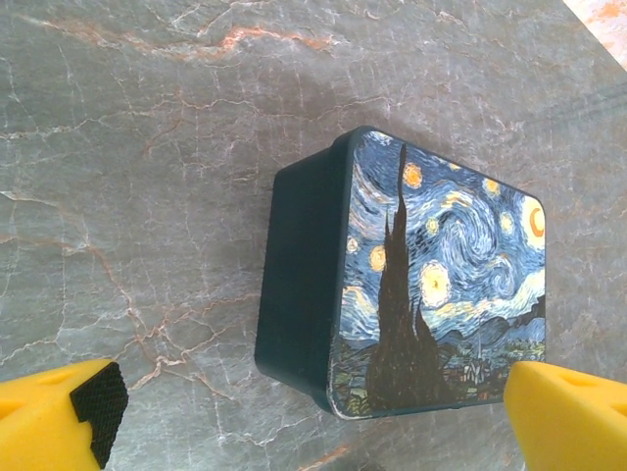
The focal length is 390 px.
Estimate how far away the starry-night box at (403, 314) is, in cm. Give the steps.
Actual size ≈ 12.6 cm
Endpoints: (393, 414), (422, 149)
Size in the image = √((422 − 393)² + (414 − 149)²) = 267 px
Distance from the camera = focal length × actual size ÷ size in the image = 390 × 12.6 ÷ 267 = 18.4 cm
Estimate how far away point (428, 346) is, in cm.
18.5
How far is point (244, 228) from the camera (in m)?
0.218
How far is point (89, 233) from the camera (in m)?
0.175
